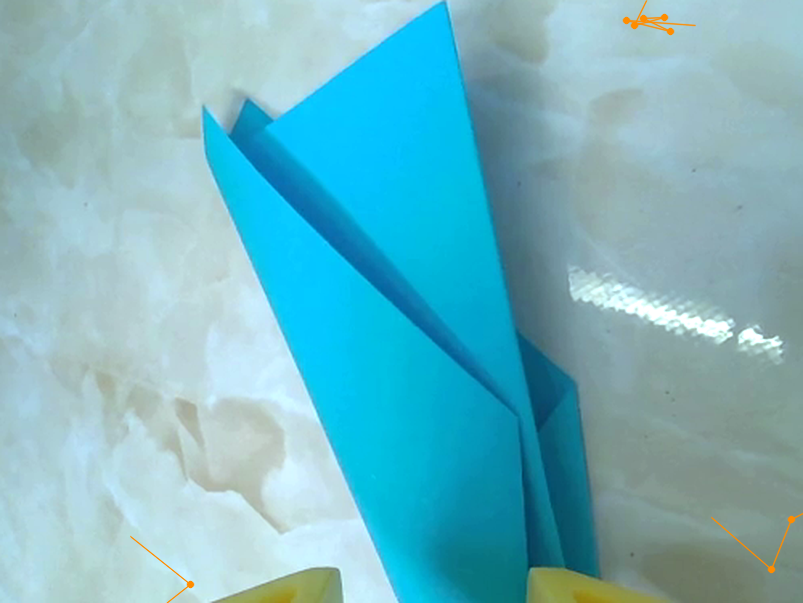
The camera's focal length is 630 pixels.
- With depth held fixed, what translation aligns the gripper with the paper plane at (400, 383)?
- Left: 6mm, up: 22mm
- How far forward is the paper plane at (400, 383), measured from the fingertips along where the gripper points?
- Around 26mm
